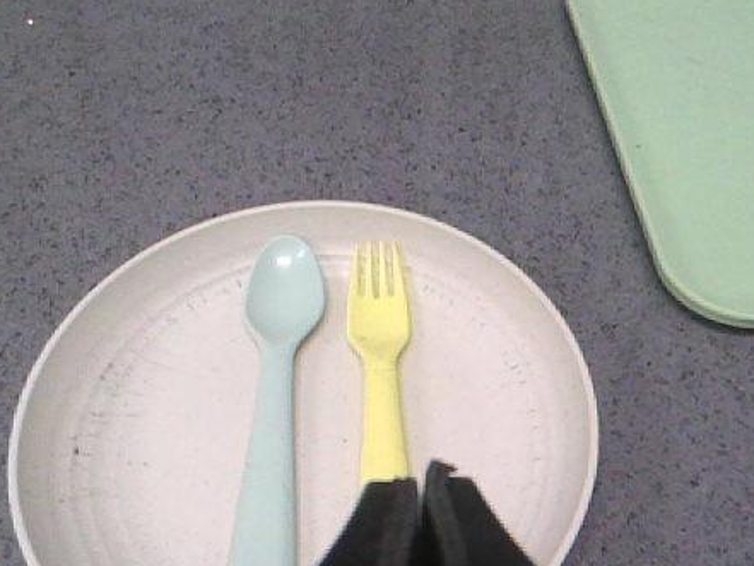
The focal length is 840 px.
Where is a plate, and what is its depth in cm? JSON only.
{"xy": [130, 430], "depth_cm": 31.1}
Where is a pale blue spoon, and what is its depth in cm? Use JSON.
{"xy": [286, 293], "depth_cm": 34.1}
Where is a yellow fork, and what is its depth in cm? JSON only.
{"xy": [377, 325], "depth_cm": 33.7}
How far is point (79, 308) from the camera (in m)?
0.31
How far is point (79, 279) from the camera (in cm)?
35.7
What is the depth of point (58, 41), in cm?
45.0
